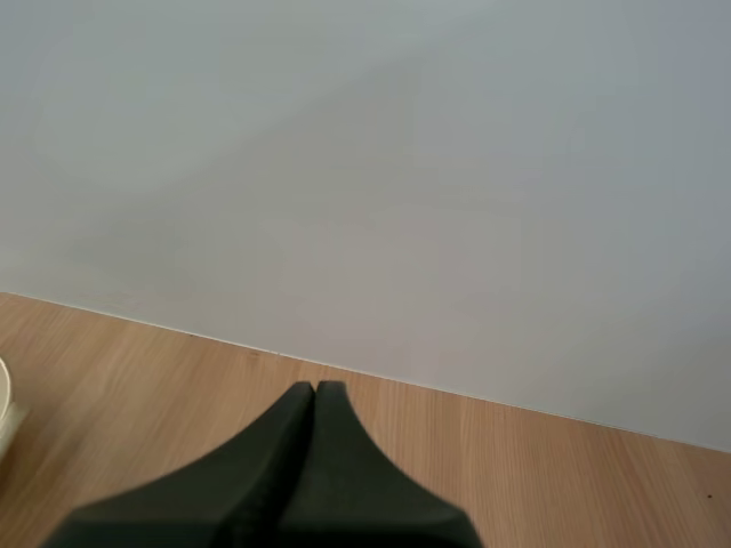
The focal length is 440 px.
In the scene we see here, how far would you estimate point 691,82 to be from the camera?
0.799ft

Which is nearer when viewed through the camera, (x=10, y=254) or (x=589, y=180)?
(x=589, y=180)

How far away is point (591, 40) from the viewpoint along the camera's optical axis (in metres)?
0.24

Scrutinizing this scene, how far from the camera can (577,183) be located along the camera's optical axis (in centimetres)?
29.1

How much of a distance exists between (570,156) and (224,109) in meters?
0.23

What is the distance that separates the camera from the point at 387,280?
370 mm

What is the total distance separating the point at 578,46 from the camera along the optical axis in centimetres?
24.0

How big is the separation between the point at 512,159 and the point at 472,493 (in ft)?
0.92

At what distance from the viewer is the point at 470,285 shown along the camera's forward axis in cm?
36.1

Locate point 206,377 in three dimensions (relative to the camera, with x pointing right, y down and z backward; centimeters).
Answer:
(-15.6, 9.5, -42.4)

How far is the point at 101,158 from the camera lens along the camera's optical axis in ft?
1.09

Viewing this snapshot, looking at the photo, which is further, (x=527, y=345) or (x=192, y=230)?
(x=527, y=345)

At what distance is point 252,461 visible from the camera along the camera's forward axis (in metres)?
0.07

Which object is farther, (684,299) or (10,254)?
(10,254)

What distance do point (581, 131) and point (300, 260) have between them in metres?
0.23

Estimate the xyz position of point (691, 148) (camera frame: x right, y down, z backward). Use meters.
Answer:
(0.197, -0.079, -0.266)

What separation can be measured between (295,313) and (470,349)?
16.6cm
